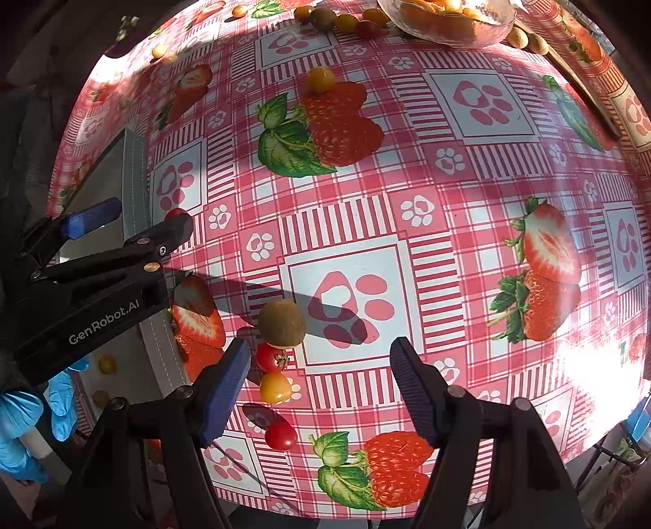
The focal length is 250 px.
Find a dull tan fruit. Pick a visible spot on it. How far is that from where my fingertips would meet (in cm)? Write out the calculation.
Where the fingertips would meet: pixel (321, 347), depth ≈ 12.9 cm
Dull tan fruit: pixel (281, 322), depth ≈ 13.0 cm
Ahead = object depth − fingertip depth = 13.0 − 12.9 = 0.1 cm
Right of the fingertips ≈ -2.1 cm
Down from the fingertips ≈ -1.3 cm
Total distance = √(ahead² + right² + down²) = √(0.1² + (-2.1)² + (-1.3)²) = 2.5 cm
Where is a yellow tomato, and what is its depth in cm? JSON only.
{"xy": [274, 384], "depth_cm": 14.0}
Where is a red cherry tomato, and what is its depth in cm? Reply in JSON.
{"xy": [281, 436], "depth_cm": 13.9}
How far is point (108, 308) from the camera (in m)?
0.07
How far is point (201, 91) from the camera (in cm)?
18.2
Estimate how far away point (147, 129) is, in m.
0.20
